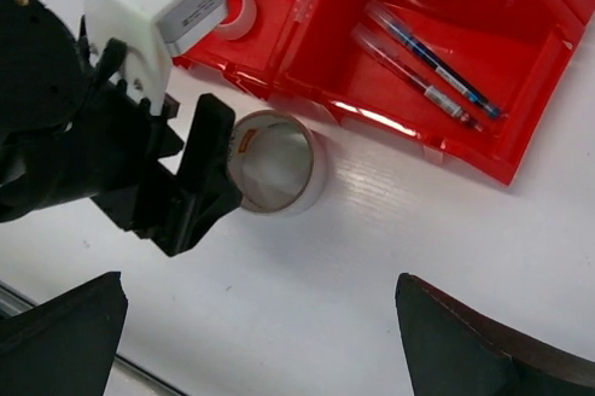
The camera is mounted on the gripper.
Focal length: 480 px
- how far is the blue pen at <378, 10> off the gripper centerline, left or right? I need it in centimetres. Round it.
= 9 to the right
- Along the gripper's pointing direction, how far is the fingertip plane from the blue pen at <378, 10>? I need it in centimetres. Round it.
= 31
